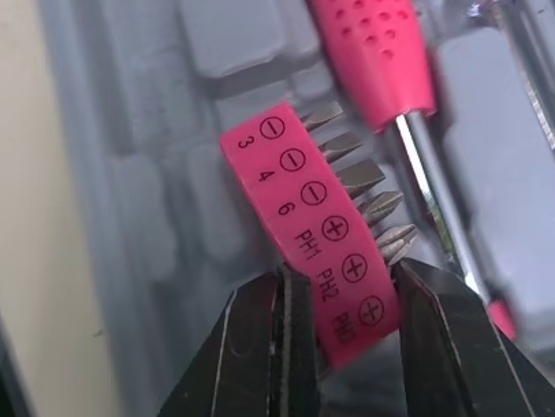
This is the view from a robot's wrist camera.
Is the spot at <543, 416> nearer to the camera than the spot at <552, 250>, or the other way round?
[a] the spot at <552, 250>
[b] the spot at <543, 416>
b
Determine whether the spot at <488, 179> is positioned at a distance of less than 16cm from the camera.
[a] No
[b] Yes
b
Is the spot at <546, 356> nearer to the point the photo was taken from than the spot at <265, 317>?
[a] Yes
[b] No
b
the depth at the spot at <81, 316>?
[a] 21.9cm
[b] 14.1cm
b
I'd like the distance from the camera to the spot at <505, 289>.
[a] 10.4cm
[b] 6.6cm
a
